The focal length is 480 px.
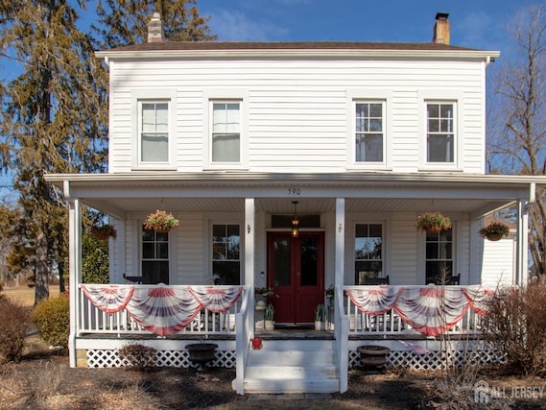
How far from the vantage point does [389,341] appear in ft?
28.6

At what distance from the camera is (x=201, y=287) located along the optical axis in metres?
8.72

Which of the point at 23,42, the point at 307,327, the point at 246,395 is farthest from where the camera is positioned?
the point at 23,42

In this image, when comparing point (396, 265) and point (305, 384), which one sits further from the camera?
point (396, 265)

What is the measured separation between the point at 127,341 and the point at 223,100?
218 inches

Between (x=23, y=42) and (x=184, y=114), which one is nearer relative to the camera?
(x=184, y=114)

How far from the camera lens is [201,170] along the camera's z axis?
1059 centimetres

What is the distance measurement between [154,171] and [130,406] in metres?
5.42

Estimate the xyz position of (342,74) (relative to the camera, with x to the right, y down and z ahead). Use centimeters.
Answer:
(157, -296, 1086)

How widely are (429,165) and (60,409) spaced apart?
27.7 ft

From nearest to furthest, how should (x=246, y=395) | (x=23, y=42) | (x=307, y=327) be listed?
(x=246, y=395) → (x=307, y=327) → (x=23, y=42)

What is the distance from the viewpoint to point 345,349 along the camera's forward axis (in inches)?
299

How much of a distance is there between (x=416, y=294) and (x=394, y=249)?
246 centimetres

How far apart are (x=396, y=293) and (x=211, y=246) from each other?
4510 millimetres

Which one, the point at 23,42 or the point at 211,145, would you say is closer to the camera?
the point at 211,145

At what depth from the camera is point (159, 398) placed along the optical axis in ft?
22.8

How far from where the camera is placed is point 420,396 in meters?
6.91

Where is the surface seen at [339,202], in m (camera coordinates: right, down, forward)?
(1.22, -0.05, 8.79)

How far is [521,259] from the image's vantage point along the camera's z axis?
8918mm

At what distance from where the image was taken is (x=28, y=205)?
55.4 feet

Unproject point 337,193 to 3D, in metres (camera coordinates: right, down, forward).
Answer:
(1.18, -0.21, 8.81)

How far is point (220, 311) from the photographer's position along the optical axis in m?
8.69

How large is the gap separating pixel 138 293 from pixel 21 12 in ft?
41.9
